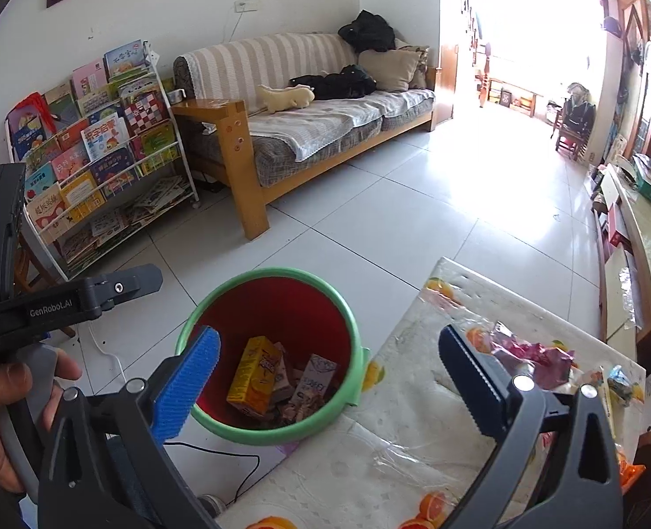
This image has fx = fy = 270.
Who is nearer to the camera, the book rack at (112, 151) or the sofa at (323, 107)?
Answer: The book rack.
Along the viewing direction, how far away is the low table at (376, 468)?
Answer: 23.1 cm.
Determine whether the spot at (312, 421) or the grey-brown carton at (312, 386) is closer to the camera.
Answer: The spot at (312, 421).
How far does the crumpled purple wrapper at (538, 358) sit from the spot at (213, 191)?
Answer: 162.7 cm.
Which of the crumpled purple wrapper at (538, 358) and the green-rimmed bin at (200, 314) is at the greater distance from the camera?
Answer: The green-rimmed bin.
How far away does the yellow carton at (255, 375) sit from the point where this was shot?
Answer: 38.6 cm.
